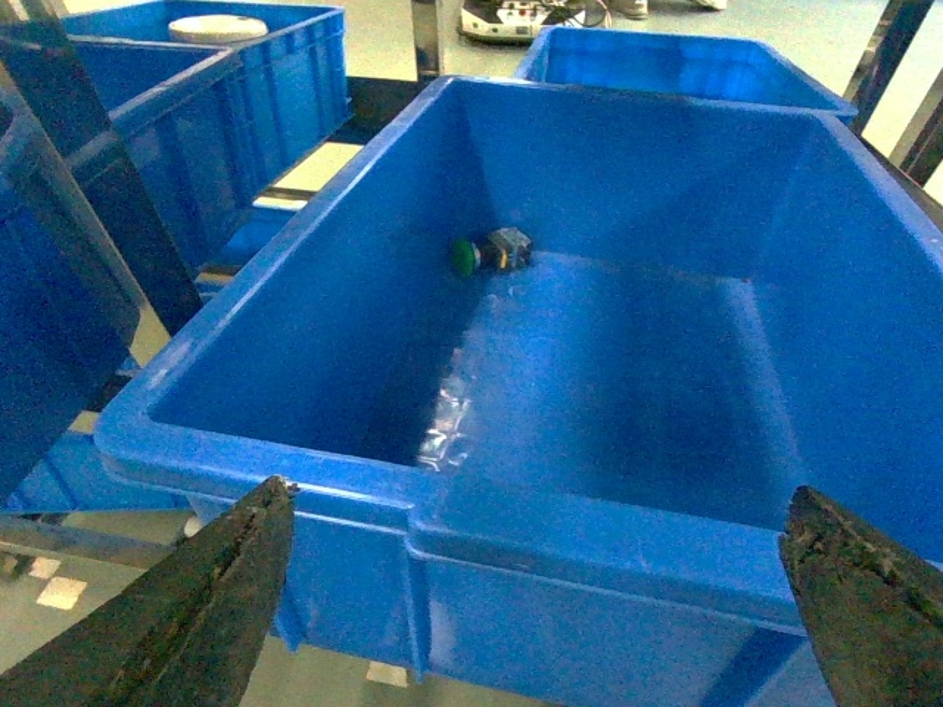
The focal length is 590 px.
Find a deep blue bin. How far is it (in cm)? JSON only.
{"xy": [702, 67], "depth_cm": 90.4}
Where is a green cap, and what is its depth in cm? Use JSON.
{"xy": [466, 258], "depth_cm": 58.7}
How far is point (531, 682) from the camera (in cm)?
26.4
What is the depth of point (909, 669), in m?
0.07
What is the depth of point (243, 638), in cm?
8.3
